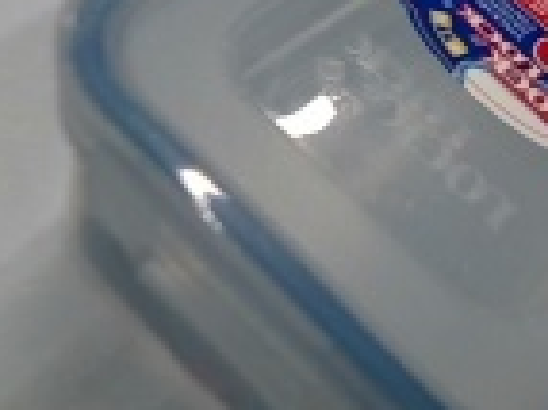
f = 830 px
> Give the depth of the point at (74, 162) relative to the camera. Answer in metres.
The point at (74, 162) sits about 0.158 metres away.
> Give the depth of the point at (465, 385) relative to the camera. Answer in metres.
The point at (465, 385) sits about 0.098 metres away.
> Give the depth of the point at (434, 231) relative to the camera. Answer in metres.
The point at (434, 231) sits about 0.108 metres away.
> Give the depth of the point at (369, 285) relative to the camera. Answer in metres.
The point at (369, 285) sits about 0.101 metres away.
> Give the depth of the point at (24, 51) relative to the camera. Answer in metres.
The point at (24, 51) sits about 0.169 metres away.
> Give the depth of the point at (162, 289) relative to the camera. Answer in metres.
The point at (162, 289) sits about 0.150 metres away.
